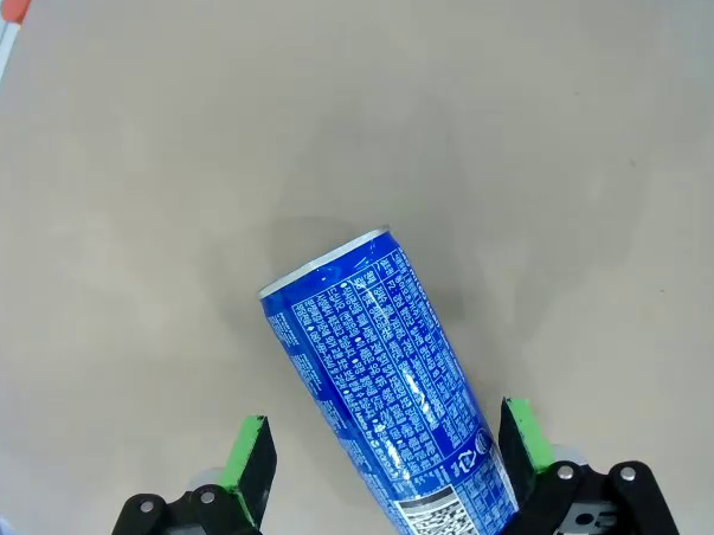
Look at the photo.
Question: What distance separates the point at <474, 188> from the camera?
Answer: 5.7 inches

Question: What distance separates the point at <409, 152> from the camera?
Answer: 5.8 inches

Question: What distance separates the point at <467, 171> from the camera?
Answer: 5.7 inches

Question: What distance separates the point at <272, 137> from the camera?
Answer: 6.0 inches

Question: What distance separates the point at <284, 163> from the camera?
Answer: 6.0 inches

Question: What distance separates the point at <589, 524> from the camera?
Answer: 3.3 inches

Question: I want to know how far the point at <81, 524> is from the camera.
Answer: 8.1 inches

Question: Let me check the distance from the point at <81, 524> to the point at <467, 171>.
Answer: 12.0 inches

